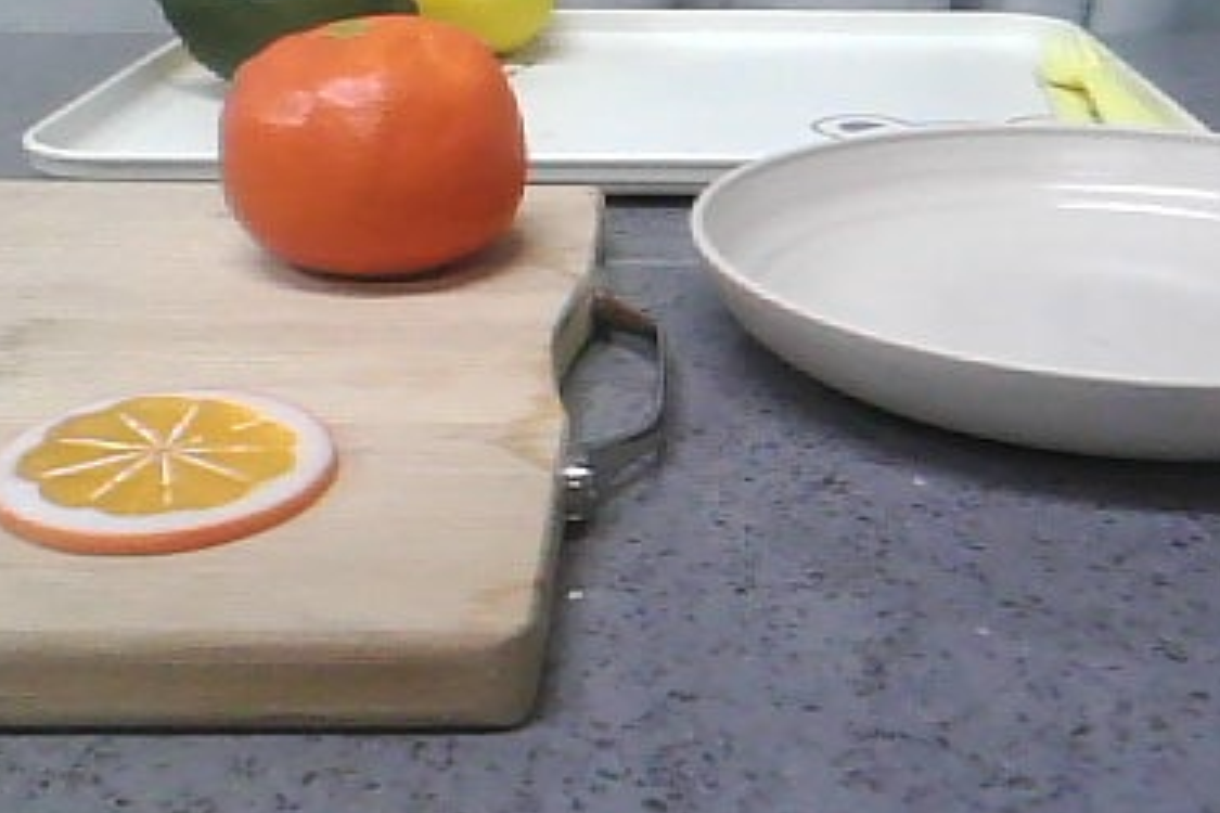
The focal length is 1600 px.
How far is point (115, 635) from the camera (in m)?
0.230
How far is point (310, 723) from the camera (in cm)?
23.3
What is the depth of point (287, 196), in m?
0.350
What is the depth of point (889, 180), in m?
0.453
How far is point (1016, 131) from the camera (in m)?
0.459
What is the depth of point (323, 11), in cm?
57.5
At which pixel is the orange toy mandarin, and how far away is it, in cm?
(359, 144), 34.3 cm
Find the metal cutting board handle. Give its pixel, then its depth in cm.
(593, 313), 37.8 cm
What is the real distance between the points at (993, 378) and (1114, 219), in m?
0.178
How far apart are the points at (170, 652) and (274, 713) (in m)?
0.017
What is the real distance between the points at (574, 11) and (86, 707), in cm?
55.9
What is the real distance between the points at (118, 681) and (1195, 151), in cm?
33.7
